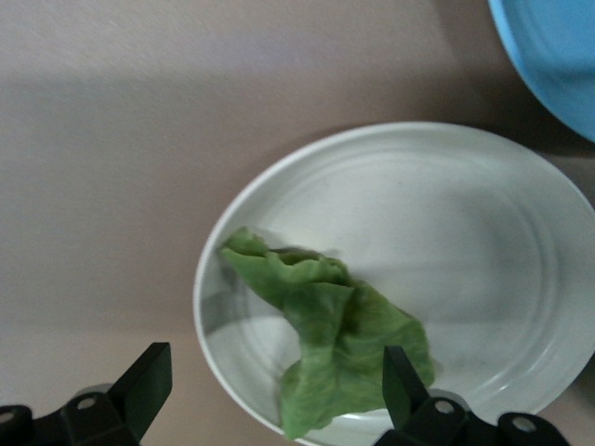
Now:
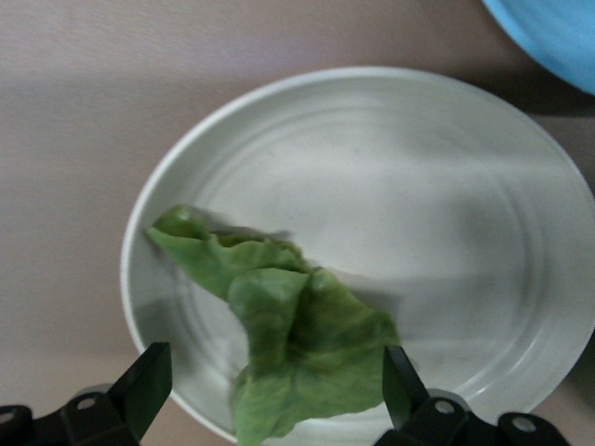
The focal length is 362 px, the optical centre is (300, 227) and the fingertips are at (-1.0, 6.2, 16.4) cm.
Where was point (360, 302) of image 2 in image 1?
[397, 311]
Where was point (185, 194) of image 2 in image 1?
[251, 218]
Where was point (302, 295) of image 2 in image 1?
[348, 305]
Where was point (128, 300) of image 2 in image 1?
[199, 308]
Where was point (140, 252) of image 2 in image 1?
[212, 267]
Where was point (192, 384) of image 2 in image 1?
[243, 380]
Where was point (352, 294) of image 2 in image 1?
[391, 304]
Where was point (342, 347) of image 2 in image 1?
[380, 350]
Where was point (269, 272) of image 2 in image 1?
[320, 286]
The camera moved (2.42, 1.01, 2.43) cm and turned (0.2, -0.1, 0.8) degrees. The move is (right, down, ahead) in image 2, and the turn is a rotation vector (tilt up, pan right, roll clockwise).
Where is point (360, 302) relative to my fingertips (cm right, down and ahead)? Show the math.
In image 1: (397, 311)
Lens distortion: small
Without the rotation = (397, 311) rotated by (-0.2, 0.1, -0.8) degrees = (399, 311)
Parallax in x = 399 - 360 = 39 px
Pixels from centre = 399 - 300 = 99 px
Depth = (focal length * move right - pixels from centre * move ahead) / parallax = (362 * 2.42 - 99 * 2.43) / 39 = (876.04 - 240.57) / 39 = 635.47 / 39 = 16.3 cm
Right of the camera = (x - centre x) * depth / focal length = (360 - 300) * 16.3 / 362 = 2.7 cm
Down from the camera = (y - centre y) * depth / focal length = (302 - 227) * 16.3 / 362 = 3.4 cm
From the fingertips = (right, down, depth) - fingertips = (2.7, 3.4, 16.3) - (-1.0, 6.2, 16.4) = (3.7, -2.8, -0.1) cm
Between the fingers? no
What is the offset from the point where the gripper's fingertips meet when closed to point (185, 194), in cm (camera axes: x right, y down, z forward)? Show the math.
In image 1: (251, 218)
Lens distortion: small
Without the rotation = (251, 218) rotated by (-0.2, 0.1, -0.8) degrees = (252, 220)
Parallax in x = 252 - 185 = 67 px
Pixels from centre = 252 - 300 = -48 px
Depth = (focal length * move right - pixels from centre * move ahead) / parallax = (362 * 2.42 - (-48) * 2.43) / 67 = (876.04 - (-116.64)) / 67 = 992.68 / 67 = 14.8 cm
Right of the camera = (x - centre x) * depth / focal length = (185 - 300) * 14.8 / 362 = -4.7 cm
Down from the camera = (y - centre y) * depth / focal length = (194 - 227) * 14.8 / 362 = -1.3 cm
From the fingertips = (right, down, depth) - fingertips = (-4.7, -1.3, 14.8) - (-1.0, 6.2, 16.4) = (-3.7, -7.5, -1.6) cm
Between the fingers? no
